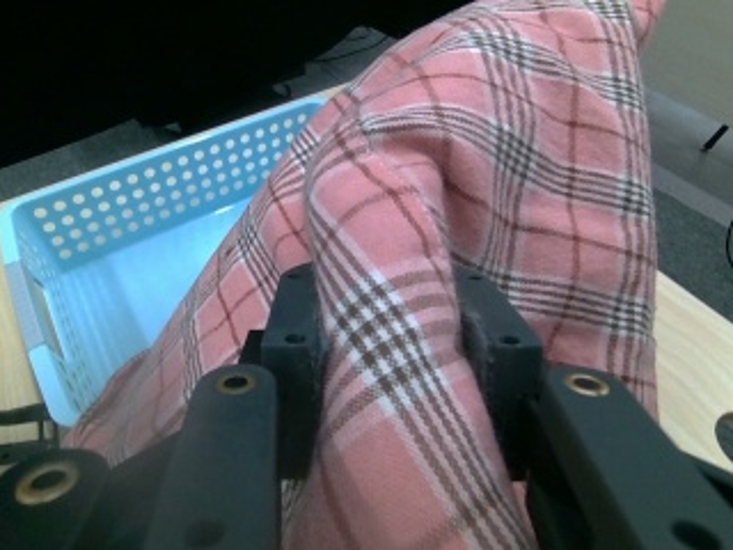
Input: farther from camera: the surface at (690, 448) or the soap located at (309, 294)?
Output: I can't tell, because I don't see any soap.
Input: Locate the basket with one point.
Output: (113, 230)
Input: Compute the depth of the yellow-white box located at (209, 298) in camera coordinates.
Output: The camera can't see the yellow-white box from here.
